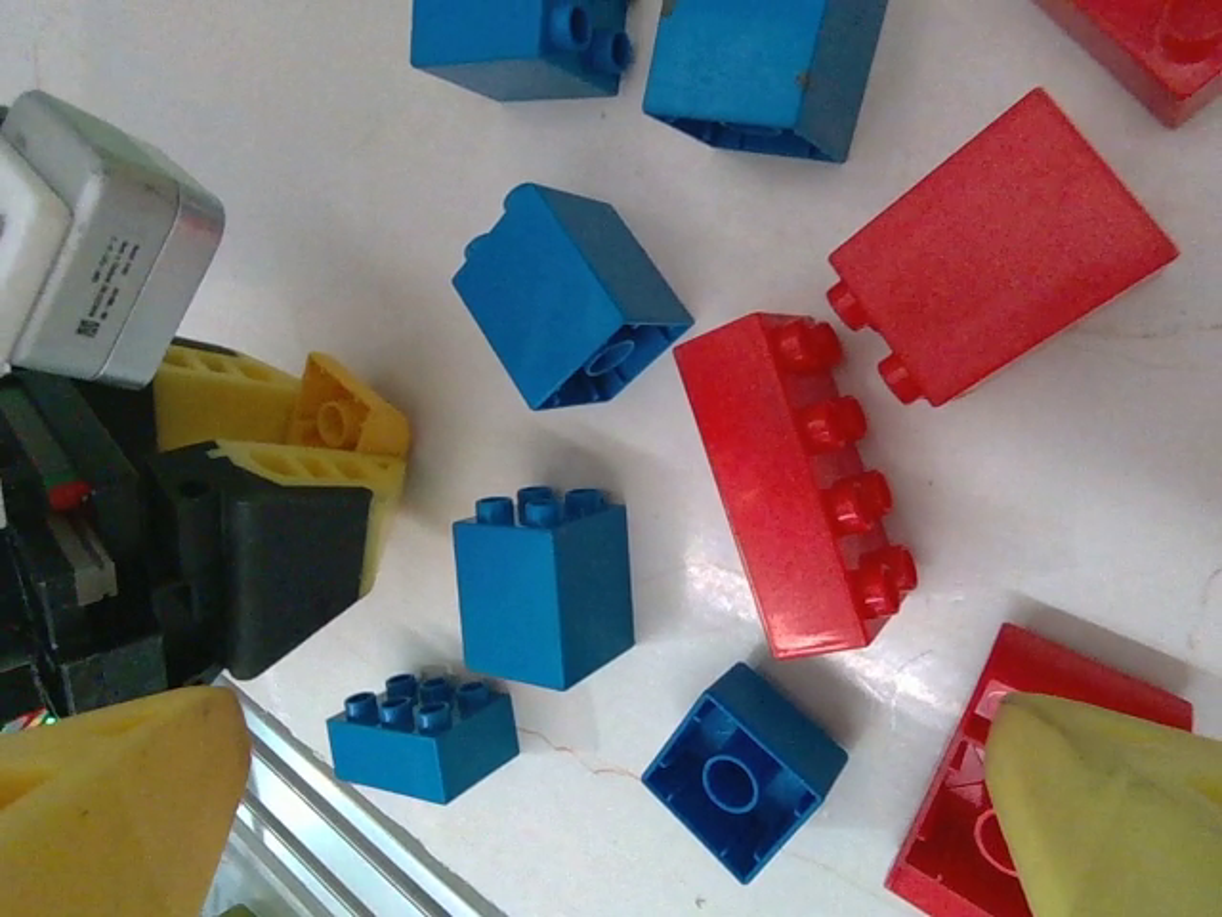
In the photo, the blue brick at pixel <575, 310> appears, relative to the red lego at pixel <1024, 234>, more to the left.
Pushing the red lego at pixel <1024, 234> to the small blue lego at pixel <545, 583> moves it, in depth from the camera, farther
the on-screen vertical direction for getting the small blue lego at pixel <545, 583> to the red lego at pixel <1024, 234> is up
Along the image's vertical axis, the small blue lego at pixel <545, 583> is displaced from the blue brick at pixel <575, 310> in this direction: down.
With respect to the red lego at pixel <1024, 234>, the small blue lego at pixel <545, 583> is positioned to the left in the frame.
